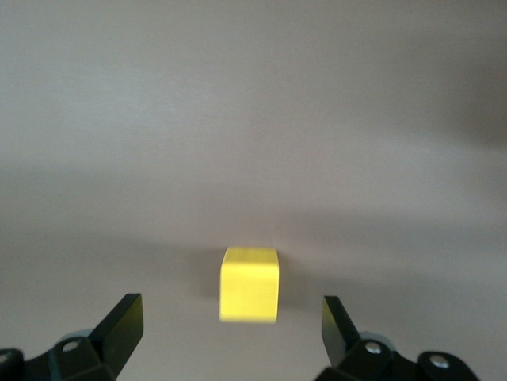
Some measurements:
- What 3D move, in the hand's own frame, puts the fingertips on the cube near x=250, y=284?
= Right by 0.8 cm, down by 2.8 cm, forward by 8.9 cm
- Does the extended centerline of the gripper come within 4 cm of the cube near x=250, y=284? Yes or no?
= Yes
